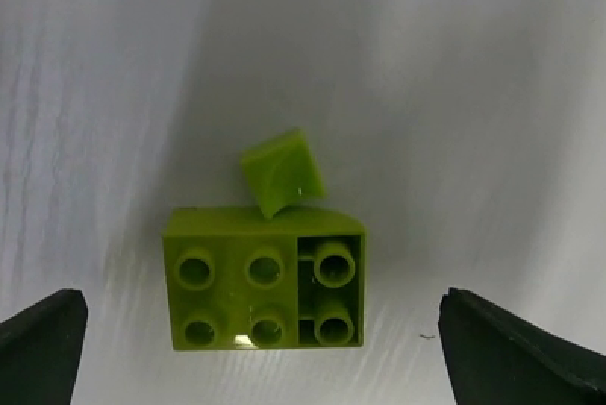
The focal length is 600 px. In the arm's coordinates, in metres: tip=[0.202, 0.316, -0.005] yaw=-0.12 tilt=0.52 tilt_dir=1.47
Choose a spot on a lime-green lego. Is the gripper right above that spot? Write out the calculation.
Lime-green lego: at (255, 282)
Where the gripper would land: (260, 304)
Gap right in the picture ~ -0.001 m
Gap up in the picture ~ 0.010 m
Picture right, in the arm's axes = (cos(yaw), sin(yaw)) = (cos(-0.12), sin(-0.12)) = (0.993, -0.120)
Picture up, in the arm's axes = (-sin(yaw), cos(yaw)) = (0.120, 0.993)
Move = gap right * picture right + gap up * picture up = -0.001 * (0.993, -0.120) + 0.010 * (0.120, 0.993) = (0.000, 0.010) m
New position = tip + move = (0.202, 0.316) + (0.000, 0.010) = (0.202, 0.326) m
Length of the move = sqrt(0.000**2 + 0.010**2) = 0.010 m
Lined up (within 0.02 m)? 0.010 < 0.02, so yes
